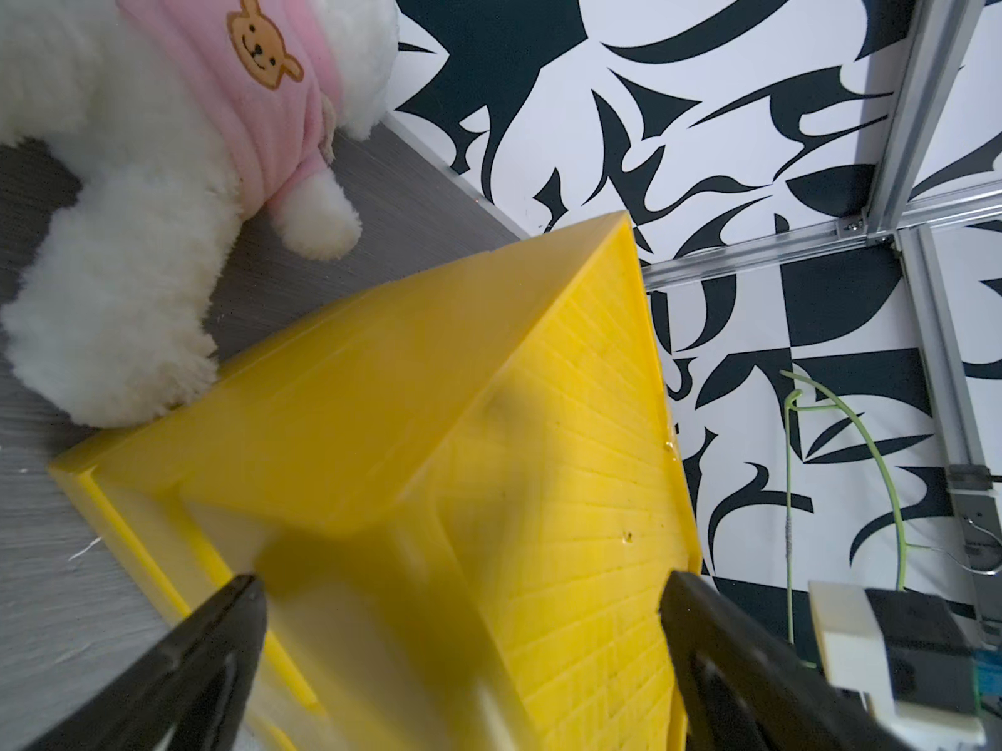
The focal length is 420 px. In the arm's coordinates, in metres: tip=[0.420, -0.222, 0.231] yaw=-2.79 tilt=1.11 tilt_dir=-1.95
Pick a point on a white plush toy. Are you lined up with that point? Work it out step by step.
White plush toy: pixel (188, 102)
Spot straight below the gripper: (133, 533)
Offset right in the picture ≈ -0.033 m, ignoring height (the point only appears right of the landing spot because of the viewpoint)
Offset up in the picture ≈ 0.176 m
Picture right, in the arm's axes = (cos(yaw), sin(yaw)) = (cos(-2.79), sin(-2.79)) = (-0.939, -0.344)
Picture up, in the arm's axes = (-sin(yaw), cos(yaw)) = (0.344, -0.939)
Move = offset right * picture right + offset up * picture up = -0.033 * (-0.939, -0.344) + 0.176 * (0.344, -0.939) = (0.092, -0.154) m
Target = tip + move = (0.420, -0.222) + (0.092, -0.154) = (0.512, -0.376) m
Distance to move = sqrt(0.092^2 + (-0.154)^2) = 0.179 m
Lined up (within 0.02 m)? 0.179 >= 0.02, so no
